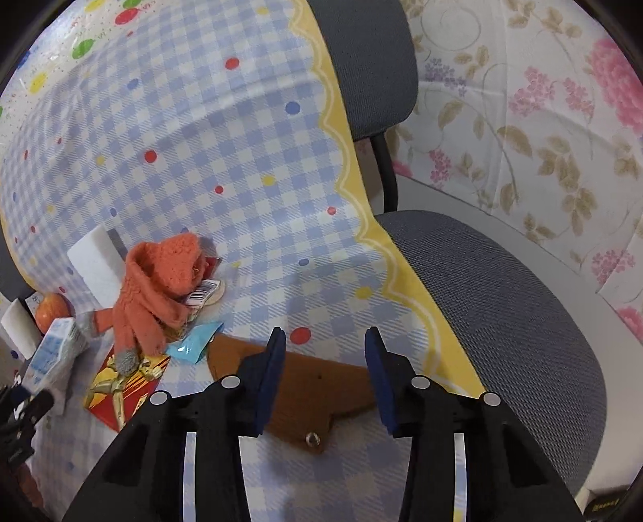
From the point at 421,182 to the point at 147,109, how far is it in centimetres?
42.8

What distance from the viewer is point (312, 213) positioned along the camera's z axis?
0.263 meters

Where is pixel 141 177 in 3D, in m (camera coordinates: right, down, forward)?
(-0.201, -0.106, 0.203)

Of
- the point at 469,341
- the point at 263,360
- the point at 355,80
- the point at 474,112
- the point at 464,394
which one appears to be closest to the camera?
the point at 263,360

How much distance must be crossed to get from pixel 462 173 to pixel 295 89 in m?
0.267

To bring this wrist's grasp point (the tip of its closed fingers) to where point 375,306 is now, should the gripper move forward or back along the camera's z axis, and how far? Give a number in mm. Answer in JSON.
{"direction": "forward", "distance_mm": 45}

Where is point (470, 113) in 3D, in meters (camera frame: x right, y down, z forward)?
(0.197, -0.217, 0.238)

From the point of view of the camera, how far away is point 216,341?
16.9 centimetres

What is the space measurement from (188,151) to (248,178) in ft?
0.244

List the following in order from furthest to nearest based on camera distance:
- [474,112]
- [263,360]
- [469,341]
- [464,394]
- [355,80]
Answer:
[474,112], [355,80], [469,341], [464,394], [263,360]

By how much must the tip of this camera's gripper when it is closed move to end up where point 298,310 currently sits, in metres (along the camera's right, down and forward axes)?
(-0.020, -0.008, 0.057)

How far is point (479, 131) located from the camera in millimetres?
245

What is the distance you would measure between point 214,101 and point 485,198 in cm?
37.0

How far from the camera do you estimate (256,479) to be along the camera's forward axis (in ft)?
0.322

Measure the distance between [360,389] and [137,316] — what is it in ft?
0.629

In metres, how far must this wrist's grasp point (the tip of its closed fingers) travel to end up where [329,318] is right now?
0.047

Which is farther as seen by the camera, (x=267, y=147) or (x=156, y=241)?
(x=156, y=241)

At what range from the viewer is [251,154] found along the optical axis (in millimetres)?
224

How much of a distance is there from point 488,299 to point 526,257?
0.732 ft

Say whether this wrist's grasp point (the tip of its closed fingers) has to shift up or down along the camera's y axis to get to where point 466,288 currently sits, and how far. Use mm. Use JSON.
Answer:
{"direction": "up", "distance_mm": 26}

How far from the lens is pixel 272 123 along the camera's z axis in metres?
0.210

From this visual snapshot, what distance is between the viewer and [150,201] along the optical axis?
0.726 feet

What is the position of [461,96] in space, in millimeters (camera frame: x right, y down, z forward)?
(186, -240, 233)

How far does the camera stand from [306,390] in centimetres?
11.8

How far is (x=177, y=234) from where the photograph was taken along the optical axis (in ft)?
0.828

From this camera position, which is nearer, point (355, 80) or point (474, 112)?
point (355, 80)

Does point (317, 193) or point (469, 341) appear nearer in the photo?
point (469, 341)
